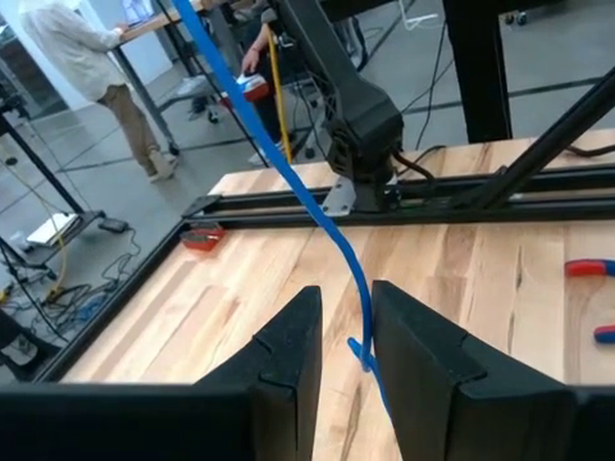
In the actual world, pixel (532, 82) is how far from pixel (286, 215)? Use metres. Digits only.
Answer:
2.11
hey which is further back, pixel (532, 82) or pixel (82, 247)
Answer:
pixel (82, 247)
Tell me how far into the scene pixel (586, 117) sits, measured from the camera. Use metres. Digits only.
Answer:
0.38
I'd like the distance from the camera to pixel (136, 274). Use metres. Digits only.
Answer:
0.67
